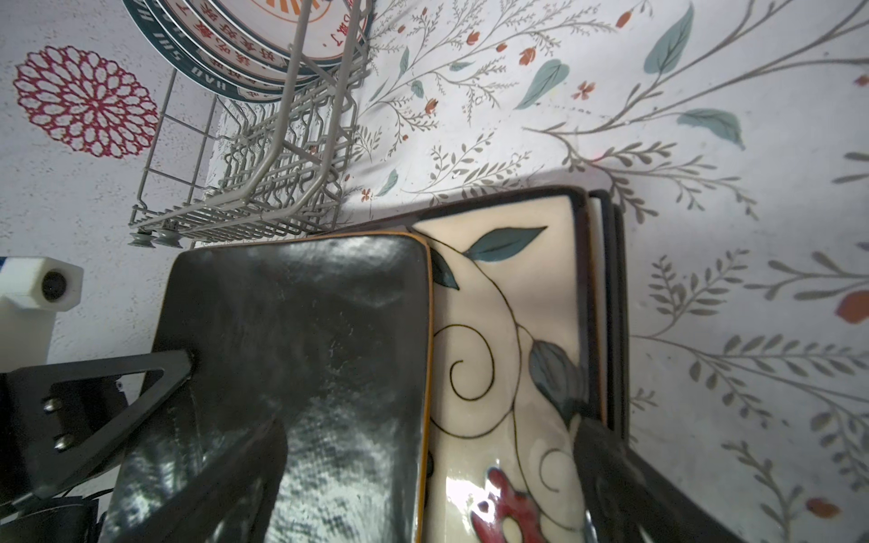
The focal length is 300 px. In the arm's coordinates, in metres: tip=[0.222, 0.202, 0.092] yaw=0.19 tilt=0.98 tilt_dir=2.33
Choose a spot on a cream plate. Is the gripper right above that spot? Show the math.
Cream plate: pixel (494, 329)
Where the gripper would land: (491, 420)
Gap right in the image ≈ 0.004 m
Gap up in the image ≈ 0.035 m
Image right, in the arm's axes = (cos(yaw), sin(yaw)) = (cos(0.19), sin(0.19)) = (0.982, 0.189)
Image up, in the arm's axes = (-sin(yaw), cos(yaw)) = (-0.189, 0.982)
Move = gap right × image right + gap up × image up = 0.004 × (0.982, 0.189) + 0.035 × (-0.189, 0.982) = (-0.003, 0.035) m
Target = tip + move = (0.222, 0.202) + (-0.003, 0.035) = (0.219, 0.237) m
Distance to move = √((-0.003)² + 0.035²) = 0.035 m
Lined up (within 0.02 m)? 0.035 ≥ 0.02, so no
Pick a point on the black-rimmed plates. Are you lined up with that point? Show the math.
Black-rimmed plates: pixel (609, 301)
Where the gripper would land: (491, 420)
Gap right in the image ≈ 0.049 m
Gap up in the image ≈ 0.041 m
Image right, in the arm's axes = (cos(yaw), sin(yaw)) = (cos(0.19), sin(0.19)) = (0.982, 0.189)
Image up, in the arm's axes = (-sin(yaw), cos(yaw)) = (-0.189, 0.982)
Move = gap right × image right + gap up × image up = 0.049 × (0.982, 0.189) + 0.041 × (-0.189, 0.982) = (0.040, 0.050) m
Target = tip + move = (0.222, 0.202) + (0.040, 0.050) = (0.262, 0.252) m
Distance to move = √(0.040² + 0.050²) = 0.064 m
Lined up (within 0.02 m)? 0.064 ≥ 0.02, so no
